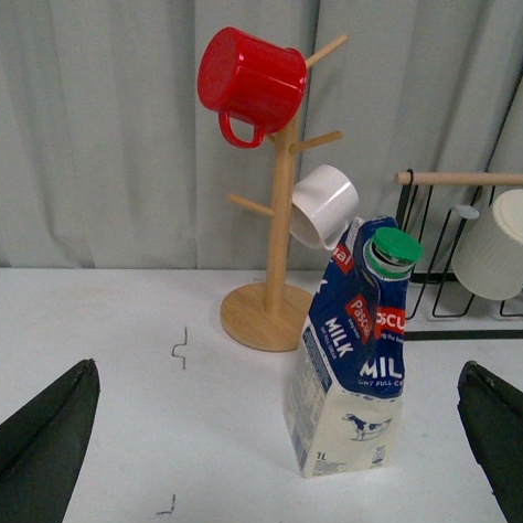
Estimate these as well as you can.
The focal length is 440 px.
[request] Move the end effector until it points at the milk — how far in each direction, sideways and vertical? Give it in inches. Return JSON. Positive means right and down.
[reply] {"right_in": 3.0, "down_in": 5.4}
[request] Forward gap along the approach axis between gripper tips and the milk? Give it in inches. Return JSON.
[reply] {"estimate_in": 6.0}
